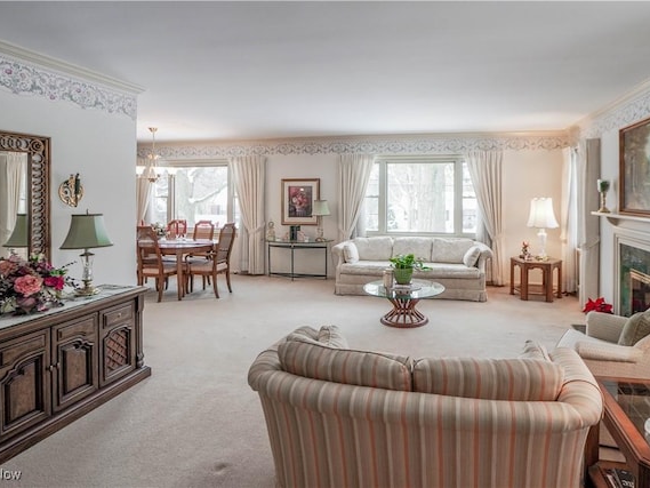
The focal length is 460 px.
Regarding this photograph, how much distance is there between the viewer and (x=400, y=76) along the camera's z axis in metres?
4.08

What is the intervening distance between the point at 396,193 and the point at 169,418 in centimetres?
587

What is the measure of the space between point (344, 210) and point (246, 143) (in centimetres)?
221

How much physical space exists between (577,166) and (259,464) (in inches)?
232

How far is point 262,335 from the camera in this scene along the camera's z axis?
4.73 metres

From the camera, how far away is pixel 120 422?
9.35ft

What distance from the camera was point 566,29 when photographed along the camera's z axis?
118 inches

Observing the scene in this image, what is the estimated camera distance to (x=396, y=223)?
26.2 ft

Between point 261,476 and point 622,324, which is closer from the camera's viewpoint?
point 261,476

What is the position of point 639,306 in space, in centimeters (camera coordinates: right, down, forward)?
(312, 62, 458)

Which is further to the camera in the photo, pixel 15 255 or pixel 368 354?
pixel 15 255

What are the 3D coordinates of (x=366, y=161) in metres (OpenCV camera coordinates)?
(0.70, -1.39, 7.80)

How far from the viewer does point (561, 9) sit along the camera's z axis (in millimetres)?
2677

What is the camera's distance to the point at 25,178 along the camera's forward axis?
3.29 m

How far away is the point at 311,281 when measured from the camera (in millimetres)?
7874

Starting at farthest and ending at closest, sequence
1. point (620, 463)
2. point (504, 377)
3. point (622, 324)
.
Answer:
point (622, 324)
point (620, 463)
point (504, 377)

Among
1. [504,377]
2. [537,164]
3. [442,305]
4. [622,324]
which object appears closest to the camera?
[504,377]

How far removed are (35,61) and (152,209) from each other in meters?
5.70

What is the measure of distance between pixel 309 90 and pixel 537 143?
438cm

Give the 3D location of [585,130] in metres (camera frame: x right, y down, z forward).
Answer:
(3.55, -1.54, 6.29)

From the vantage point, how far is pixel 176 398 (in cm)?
320

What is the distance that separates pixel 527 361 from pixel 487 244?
6.26 m

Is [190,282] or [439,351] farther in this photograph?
[190,282]
